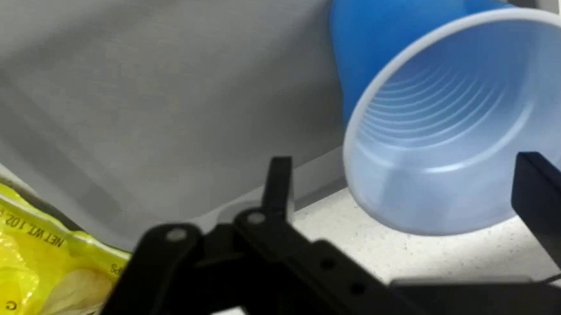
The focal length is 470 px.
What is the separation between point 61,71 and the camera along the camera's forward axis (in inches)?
10.08

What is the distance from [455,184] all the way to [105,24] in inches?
7.33

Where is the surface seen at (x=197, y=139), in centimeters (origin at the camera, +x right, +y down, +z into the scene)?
(-5.0, -1.1, 28.9)

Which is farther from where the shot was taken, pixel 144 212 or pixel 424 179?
pixel 144 212

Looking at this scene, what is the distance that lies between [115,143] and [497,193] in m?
0.212

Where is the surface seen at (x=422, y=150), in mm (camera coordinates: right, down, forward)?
(64, -3, 208)

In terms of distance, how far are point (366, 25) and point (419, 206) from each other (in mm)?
75

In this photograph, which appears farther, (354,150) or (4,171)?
(4,171)

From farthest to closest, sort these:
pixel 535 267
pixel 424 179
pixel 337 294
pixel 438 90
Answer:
pixel 535 267 > pixel 438 90 > pixel 424 179 > pixel 337 294

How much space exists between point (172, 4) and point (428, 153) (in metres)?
0.146

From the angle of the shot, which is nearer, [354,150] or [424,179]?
[354,150]

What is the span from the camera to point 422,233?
0.592 feet

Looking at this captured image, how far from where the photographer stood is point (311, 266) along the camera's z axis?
0.092 metres

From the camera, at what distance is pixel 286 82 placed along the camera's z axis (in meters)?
0.269

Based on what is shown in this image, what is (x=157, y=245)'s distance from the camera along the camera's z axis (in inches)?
4.32

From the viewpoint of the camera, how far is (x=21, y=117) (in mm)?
272

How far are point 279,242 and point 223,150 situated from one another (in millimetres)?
194

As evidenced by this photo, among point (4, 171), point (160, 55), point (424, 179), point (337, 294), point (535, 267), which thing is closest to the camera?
point (337, 294)

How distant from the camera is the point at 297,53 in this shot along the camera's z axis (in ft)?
0.847

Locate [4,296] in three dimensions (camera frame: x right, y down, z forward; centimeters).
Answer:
(-16.0, 8.0, 29.4)

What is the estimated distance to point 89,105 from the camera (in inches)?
10.62

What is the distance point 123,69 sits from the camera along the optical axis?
0.846 ft

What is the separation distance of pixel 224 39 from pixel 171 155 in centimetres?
8.4
